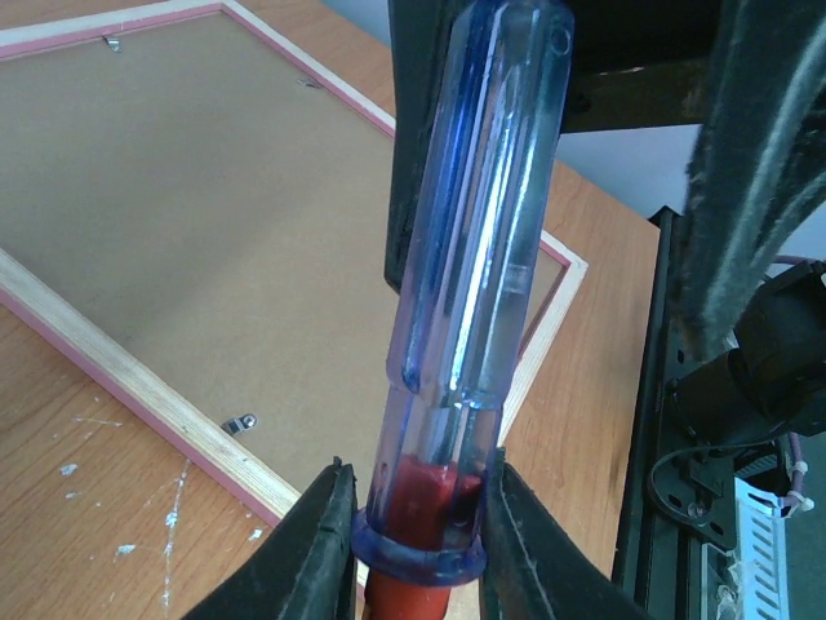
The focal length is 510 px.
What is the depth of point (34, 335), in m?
0.259
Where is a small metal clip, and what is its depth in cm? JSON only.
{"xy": [236, 425], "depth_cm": 26.9}
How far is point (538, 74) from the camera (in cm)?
7.7
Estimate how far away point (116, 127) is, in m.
0.358
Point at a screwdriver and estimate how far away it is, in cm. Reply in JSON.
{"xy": [485, 181], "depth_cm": 7.7}
